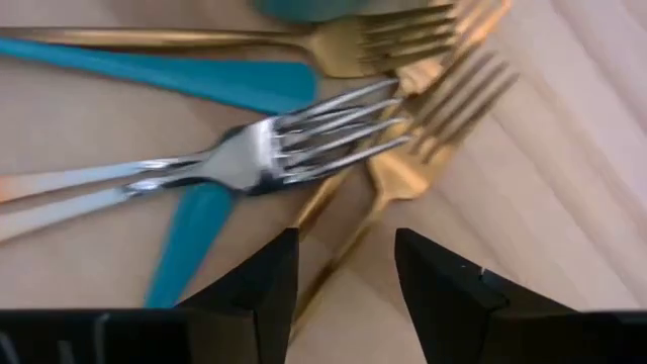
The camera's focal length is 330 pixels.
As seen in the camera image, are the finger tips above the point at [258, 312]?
Yep.
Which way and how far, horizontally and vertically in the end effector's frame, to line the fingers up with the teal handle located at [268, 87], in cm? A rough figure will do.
To line the gripper up with the teal handle located at [268, 87] in its own frame, it should move 3 centimeters to the left and 5 centimeters up.
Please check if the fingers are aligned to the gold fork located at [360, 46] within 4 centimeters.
nope
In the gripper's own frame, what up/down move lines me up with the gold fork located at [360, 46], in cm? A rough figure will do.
In gripper coordinates, the vertical correction needed to align with the gold fork located at [360, 46] is 6 centimeters up.
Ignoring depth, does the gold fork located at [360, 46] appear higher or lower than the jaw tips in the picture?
In the picture, the gold fork located at [360, 46] appears higher than the jaw tips.
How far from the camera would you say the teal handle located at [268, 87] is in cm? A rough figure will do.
The camera is 12 centimeters from the teal handle located at [268, 87].
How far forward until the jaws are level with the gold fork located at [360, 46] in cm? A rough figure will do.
Approx. 4 centimeters.
